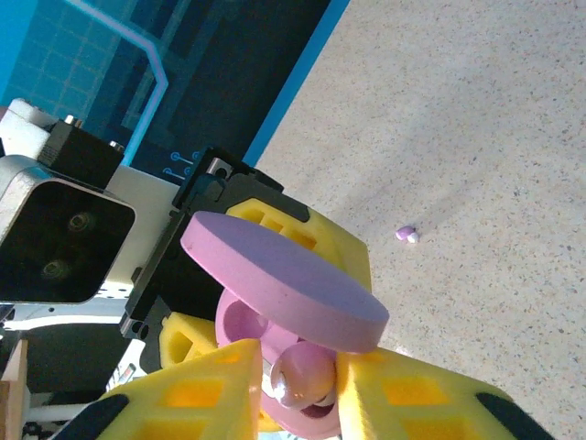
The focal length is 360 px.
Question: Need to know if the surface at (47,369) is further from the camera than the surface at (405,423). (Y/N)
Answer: Y

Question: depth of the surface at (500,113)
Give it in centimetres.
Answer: Approximately 40.2 cm

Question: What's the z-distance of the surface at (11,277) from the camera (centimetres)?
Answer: Approximately 10.7 cm

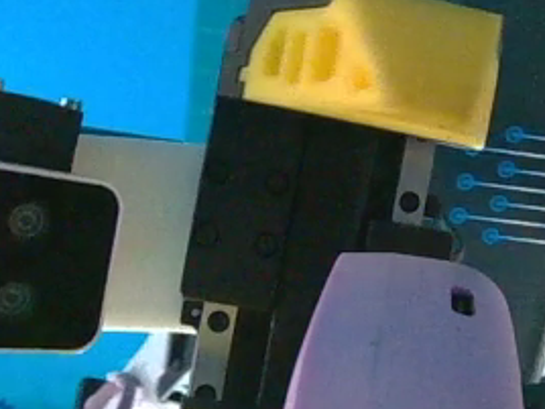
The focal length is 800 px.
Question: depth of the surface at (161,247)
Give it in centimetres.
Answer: Approximately 21.5 cm

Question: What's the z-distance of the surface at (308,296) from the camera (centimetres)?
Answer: Approximately 20.3 cm

